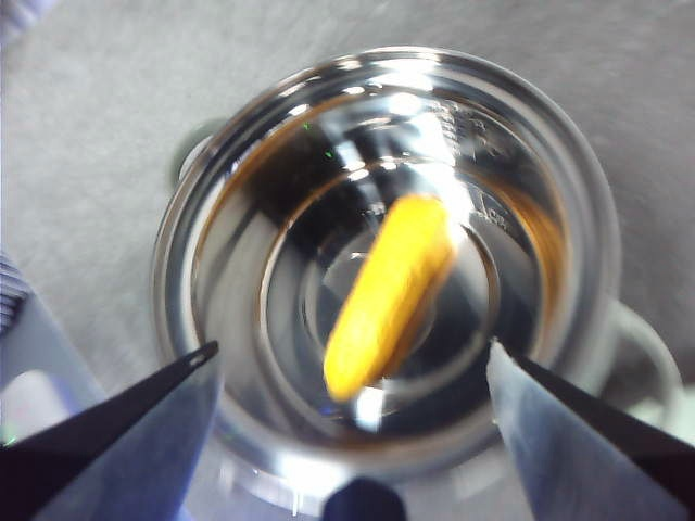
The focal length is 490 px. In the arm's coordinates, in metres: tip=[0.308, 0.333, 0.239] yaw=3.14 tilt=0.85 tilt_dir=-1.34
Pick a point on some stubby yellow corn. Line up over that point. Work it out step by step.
Stubby yellow corn: at (389, 293)
Where the gripper would land: (438, 439)
Error right in the image ≈ -0.013 m
Error up in the image ≈ 0.069 m
Image right, in the arm's axes = (cos(yaw), sin(yaw)) = (cos(3.14), sin(3.14)) = (-1.000, 0.002)
Image up, in the arm's axes = (-sin(yaw), cos(yaw)) = (-0.002, -1.000)
Move = error right × image right + error up × image up = -0.013 × (-1.000, 0.002) + 0.069 × (-0.002, -1.000) = (0.013, -0.069) m
Target = tip + move = (0.308, 0.333) + (0.013, -0.069) = (0.321, 0.264) m
Distance to move = √(0.013² + (-0.069)²) = 0.070 m
Lined up already (within 0.02 m)? 0.070 ≥ 0.02, so no
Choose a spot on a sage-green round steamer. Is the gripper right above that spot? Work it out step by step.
Sage-green round steamer: at (255, 228)
Where the gripper would land: (438, 439)
Error right in the image ≈ -0.104 m
Error up in the image ≈ 0.126 m
Image right, in the arm's axes = (cos(yaw), sin(yaw)) = (cos(3.14), sin(3.14)) = (-1.000, 0.002)
Image up, in the arm's axes = (-sin(yaw), cos(yaw)) = (-0.002, -1.000)
Move = error right × image right + error up × image up = -0.104 × (-1.000, 0.002) + 0.126 × (-0.002, -1.000) = (0.104, -0.126) m
Target = tip + move = (0.308, 0.333) + (0.104, -0.126) = (0.412, 0.207) m
Distance to move = √(0.104² + (-0.126)²) = 0.163 m
Lined up (within 0.02 m)? 0.163 ≥ 0.02, so no
